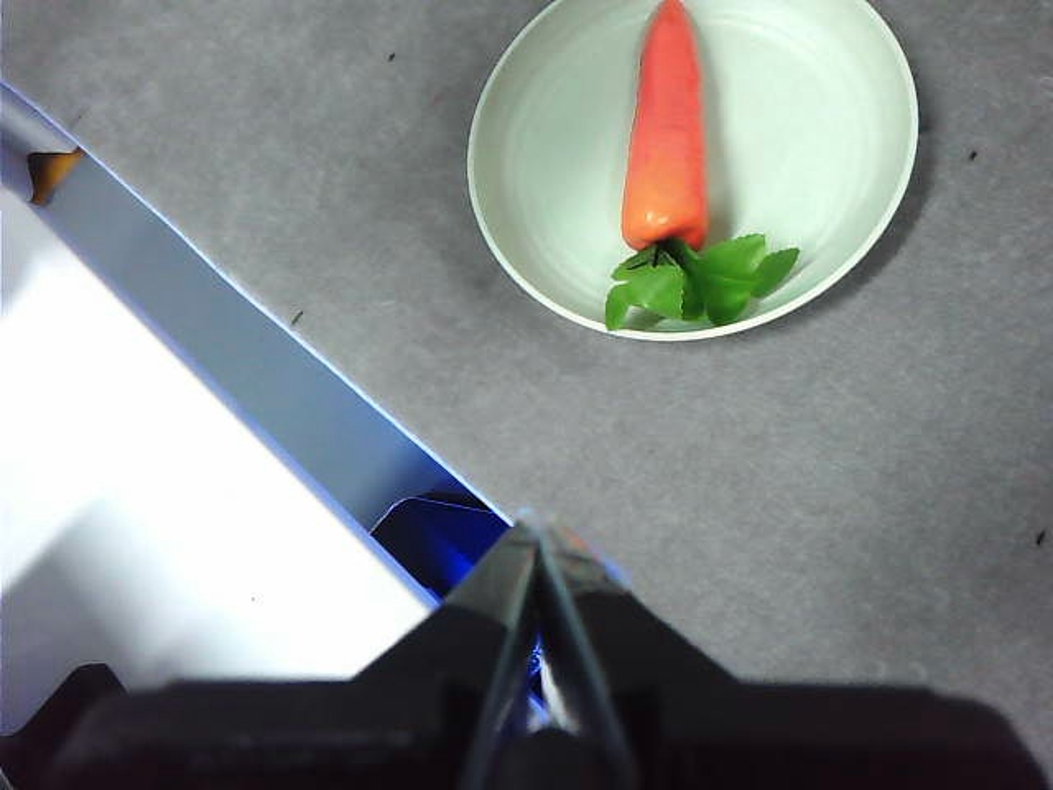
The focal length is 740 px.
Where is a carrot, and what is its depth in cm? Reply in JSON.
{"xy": [663, 201], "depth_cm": 31.4}
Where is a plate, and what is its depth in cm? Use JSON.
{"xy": [810, 83], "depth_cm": 34.7}
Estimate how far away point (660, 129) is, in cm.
33.0
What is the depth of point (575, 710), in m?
0.092
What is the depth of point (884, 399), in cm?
30.9
